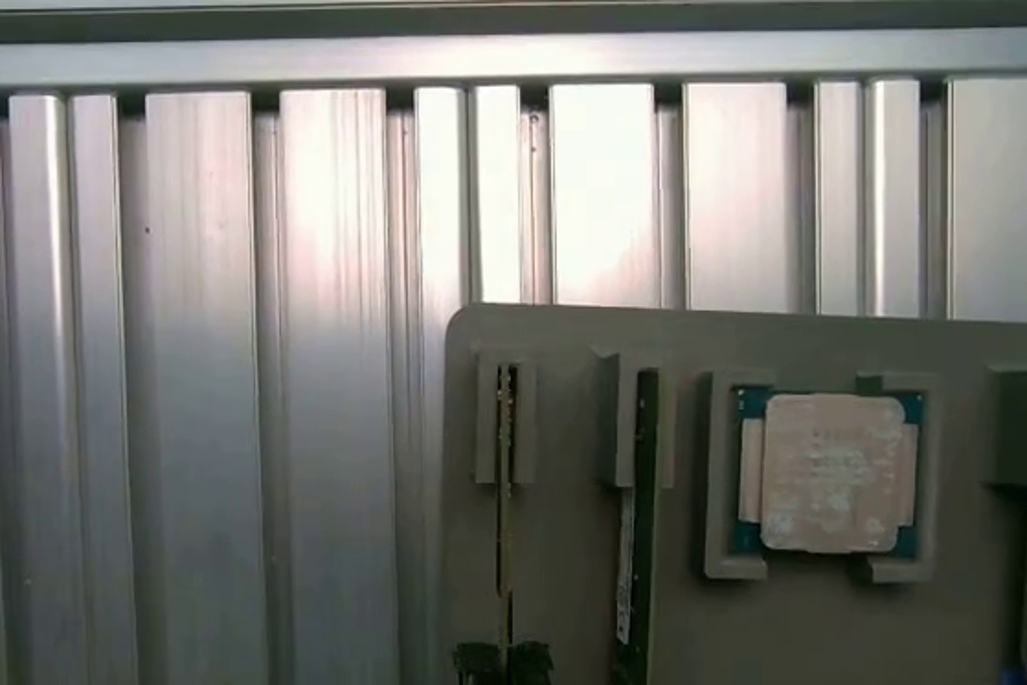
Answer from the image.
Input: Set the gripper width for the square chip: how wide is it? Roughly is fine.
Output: The span of the square chip from edge to edge is 0.04 meters.
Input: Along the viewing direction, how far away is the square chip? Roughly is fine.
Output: From the viewpoint of this photo, the square chip is 0.19 meters away.
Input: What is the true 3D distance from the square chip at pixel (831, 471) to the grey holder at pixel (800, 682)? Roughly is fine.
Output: The vector from the square chip to the grey holder has a length of 0.06 meters.
